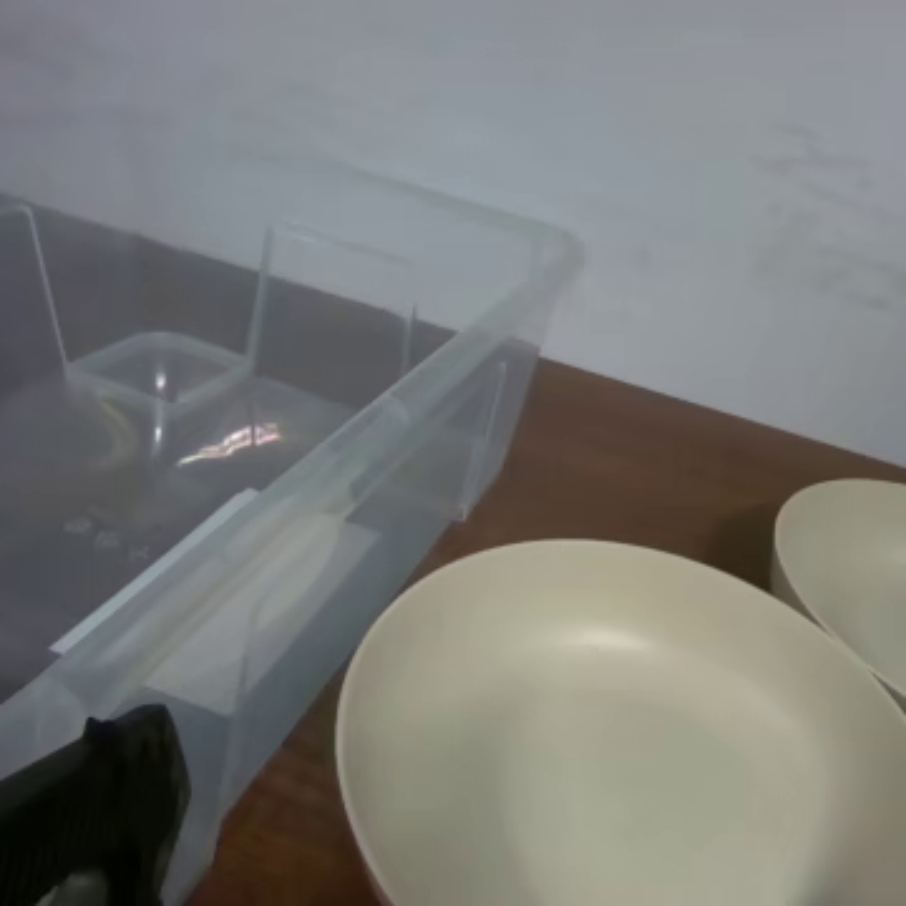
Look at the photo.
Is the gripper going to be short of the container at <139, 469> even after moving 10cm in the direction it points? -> Yes
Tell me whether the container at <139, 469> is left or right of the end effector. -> Left
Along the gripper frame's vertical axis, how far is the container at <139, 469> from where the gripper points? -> Down by 10.3cm
